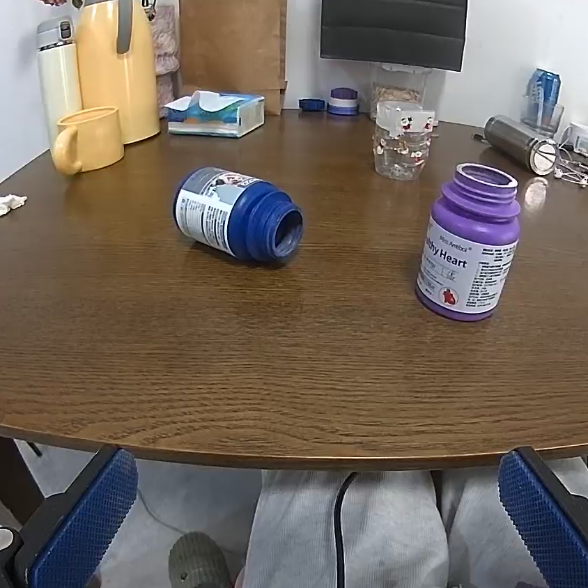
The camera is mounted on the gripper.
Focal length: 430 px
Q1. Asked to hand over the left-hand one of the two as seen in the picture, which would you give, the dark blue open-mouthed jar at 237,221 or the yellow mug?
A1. the yellow mug

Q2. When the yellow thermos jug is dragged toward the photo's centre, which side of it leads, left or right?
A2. right

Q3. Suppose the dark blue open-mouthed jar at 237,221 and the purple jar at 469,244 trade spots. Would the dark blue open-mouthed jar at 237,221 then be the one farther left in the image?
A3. no

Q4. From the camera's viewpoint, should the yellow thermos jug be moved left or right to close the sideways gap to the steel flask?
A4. right

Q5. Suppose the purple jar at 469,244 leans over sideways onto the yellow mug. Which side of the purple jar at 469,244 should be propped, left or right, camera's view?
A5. left

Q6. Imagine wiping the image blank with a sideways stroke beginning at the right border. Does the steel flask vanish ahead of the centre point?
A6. yes

